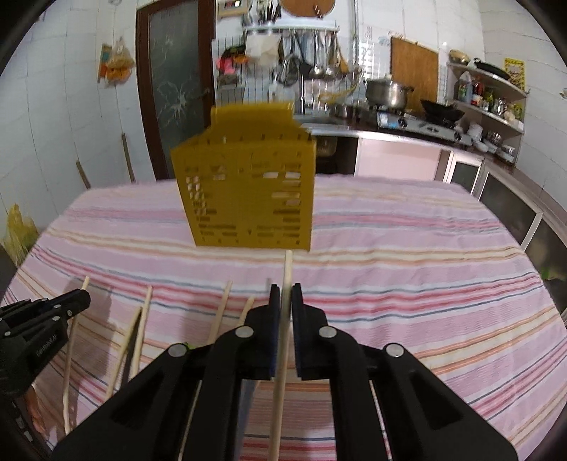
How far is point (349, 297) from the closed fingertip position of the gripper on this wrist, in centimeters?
10.2

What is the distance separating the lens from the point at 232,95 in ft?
4.063

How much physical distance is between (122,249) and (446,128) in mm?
1484

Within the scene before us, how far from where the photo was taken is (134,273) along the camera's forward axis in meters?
0.230

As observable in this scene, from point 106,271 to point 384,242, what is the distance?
0.385 m

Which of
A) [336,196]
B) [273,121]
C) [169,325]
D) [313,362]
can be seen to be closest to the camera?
[313,362]

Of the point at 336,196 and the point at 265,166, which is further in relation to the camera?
the point at 336,196

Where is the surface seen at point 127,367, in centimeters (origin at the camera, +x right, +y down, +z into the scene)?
(-14.8, 12.6, 13.6)

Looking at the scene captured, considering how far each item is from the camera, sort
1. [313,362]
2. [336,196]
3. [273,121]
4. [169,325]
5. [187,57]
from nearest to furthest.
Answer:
[313,362] → [169,325] → [273,121] → [336,196] → [187,57]

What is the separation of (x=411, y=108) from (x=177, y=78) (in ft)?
5.646

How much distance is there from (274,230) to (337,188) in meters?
0.177

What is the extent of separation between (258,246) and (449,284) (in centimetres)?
24.3

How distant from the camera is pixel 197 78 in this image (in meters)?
1.157

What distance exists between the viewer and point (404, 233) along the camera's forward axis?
27.8 cm

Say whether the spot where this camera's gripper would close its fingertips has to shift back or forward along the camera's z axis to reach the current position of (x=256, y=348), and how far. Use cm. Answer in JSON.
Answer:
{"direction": "back", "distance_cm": 6.2}

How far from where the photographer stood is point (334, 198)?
35.0cm

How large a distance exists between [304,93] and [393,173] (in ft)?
2.440

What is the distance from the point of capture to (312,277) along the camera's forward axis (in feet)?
0.746

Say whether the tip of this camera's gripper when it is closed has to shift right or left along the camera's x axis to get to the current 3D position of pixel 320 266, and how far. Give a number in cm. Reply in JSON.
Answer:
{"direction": "right", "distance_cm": 4.0}

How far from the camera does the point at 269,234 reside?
0.257 metres

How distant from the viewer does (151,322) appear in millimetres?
179

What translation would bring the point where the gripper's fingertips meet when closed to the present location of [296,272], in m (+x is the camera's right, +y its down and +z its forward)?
(0.012, 0.007, 0.105)

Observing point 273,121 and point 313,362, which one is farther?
point 273,121

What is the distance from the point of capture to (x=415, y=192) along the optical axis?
14.54 inches

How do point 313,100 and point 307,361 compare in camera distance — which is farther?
point 313,100

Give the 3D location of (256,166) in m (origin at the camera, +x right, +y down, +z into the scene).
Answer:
(-0.028, -0.065, 0.209)

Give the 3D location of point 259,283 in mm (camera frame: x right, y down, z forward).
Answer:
(-26, 53, 224)
